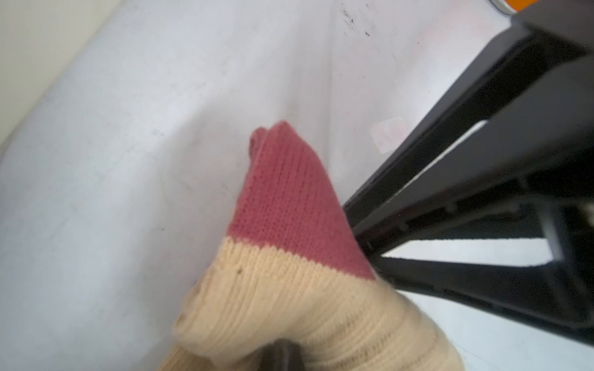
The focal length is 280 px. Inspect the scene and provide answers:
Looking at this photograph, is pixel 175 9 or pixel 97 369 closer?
pixel 97 369

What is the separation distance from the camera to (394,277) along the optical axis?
0.096m

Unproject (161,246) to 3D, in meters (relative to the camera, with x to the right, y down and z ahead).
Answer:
(-0.051, 0.021, 0.101)

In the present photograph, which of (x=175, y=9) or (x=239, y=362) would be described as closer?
(x=239, y=362)

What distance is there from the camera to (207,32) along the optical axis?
5.49 inches

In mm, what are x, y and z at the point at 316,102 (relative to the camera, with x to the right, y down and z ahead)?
(10, -42, 156)

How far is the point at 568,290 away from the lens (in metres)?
0.074

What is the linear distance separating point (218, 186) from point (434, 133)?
0.083 m

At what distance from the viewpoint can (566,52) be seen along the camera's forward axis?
0.227 feet

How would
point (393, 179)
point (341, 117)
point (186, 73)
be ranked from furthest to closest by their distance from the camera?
1. point (341, 117)
2. point (186, 73)
3. point (393, 179)

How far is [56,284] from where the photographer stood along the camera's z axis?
0.084 meters

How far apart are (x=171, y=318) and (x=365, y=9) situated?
0.701 ft

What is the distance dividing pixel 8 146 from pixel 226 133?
0.248 ft

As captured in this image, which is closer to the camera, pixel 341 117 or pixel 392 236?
pixel 392 236

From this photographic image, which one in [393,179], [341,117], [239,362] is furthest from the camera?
[341,117]

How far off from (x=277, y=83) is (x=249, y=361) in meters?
0.120

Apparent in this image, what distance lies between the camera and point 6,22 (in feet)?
0.240

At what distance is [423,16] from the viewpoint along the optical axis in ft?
0.769

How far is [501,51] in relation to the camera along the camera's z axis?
84 millimetres

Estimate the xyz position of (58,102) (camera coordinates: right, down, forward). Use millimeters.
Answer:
(-89, -29, 100)

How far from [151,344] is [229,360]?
0.035 metres

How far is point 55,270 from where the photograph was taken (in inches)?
3.35
